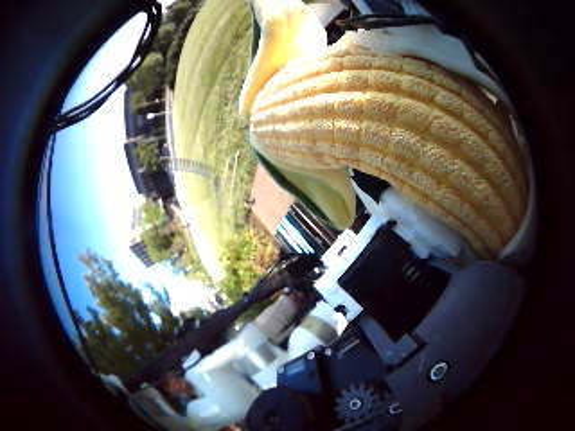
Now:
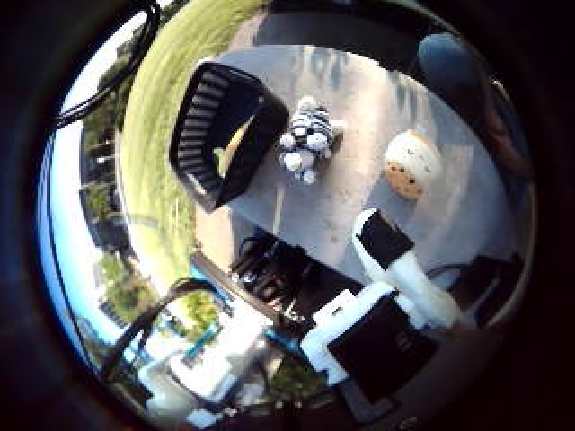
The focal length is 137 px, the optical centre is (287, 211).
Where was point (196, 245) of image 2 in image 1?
[248, 200]
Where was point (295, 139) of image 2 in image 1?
out of view
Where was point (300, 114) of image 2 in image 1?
out of view
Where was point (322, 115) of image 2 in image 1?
out of view
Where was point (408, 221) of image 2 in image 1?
out of view
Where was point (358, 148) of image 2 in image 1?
out of view
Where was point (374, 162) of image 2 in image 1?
out of view
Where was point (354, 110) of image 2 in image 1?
out of view
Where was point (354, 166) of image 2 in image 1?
out of view
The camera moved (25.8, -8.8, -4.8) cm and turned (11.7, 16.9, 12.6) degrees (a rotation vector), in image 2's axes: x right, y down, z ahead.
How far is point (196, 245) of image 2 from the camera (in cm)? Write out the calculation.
Match in image 1: (248, 200)
Lens distortion: too large to triangulate
Depth ≈ 188.5 cm
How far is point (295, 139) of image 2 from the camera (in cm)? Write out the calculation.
Match in image 1: out of view, so can't triangulate
Depth ≈ 25.8 cm
